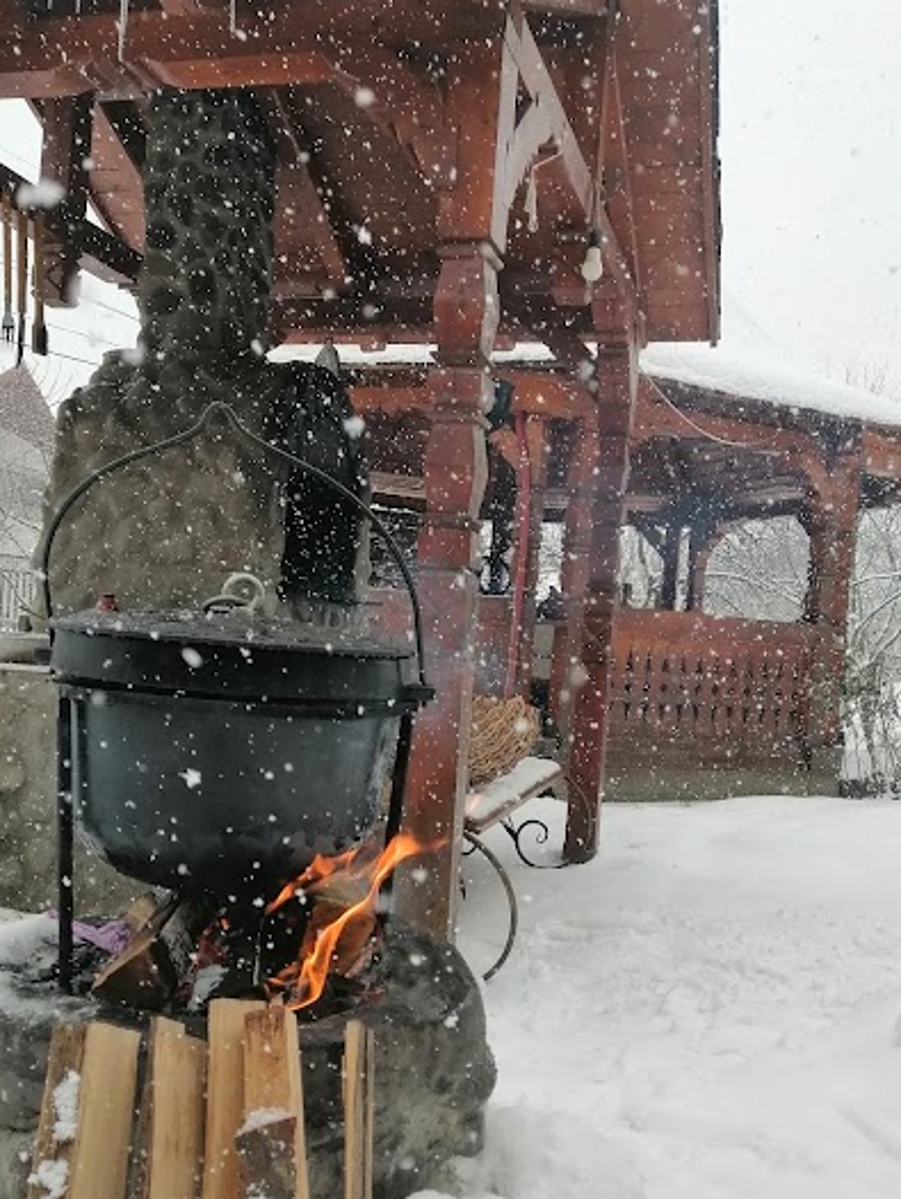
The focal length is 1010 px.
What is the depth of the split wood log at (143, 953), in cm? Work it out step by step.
Opposite edges: (150, 892), (150, 1012)
Real span ≈ 24.4 cm
Span in pixels = 1012 - 892 = 120 px
Distance = focal length · real span / span in pixels = 1010 · 24.4 / 120 = 205.4 cm
